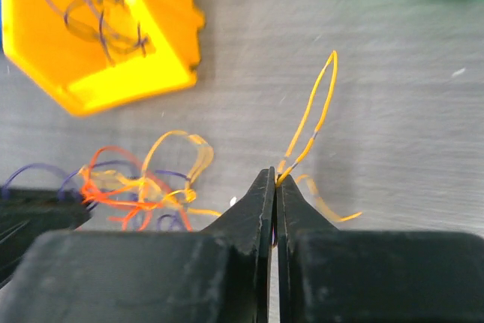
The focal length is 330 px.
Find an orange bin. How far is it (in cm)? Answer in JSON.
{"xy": [135, 83], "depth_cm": 23.6}
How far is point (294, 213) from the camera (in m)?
0.095
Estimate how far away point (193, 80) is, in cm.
23.1
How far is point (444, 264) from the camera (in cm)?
3.3
